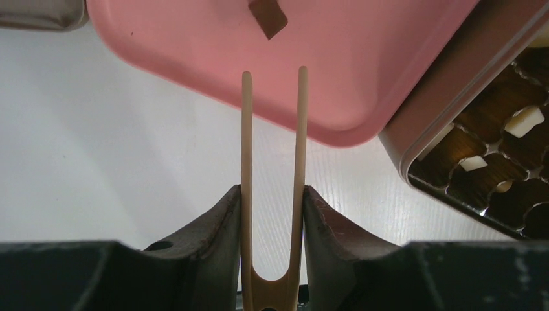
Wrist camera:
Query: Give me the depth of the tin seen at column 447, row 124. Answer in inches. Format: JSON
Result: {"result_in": 6.4}
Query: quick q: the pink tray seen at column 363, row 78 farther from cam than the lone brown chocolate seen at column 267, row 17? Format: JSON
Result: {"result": true}
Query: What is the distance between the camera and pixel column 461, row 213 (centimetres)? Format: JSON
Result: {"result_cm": 20.5}
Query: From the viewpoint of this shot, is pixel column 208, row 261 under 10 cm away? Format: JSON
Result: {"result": true}
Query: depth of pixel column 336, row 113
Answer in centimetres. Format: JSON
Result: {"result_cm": 22.4}
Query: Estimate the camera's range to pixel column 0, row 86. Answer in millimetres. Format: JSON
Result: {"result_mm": 219}
